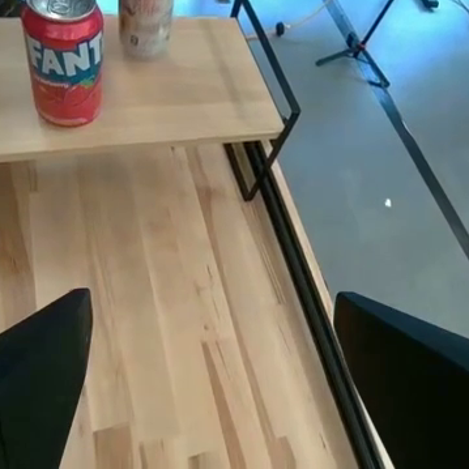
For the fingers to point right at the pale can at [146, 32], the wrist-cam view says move up.
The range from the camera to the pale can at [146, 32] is 17.9 inches.
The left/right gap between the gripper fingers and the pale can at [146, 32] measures 2.1 inches to the left.
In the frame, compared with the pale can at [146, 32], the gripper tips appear lower.
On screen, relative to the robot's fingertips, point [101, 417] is lower.
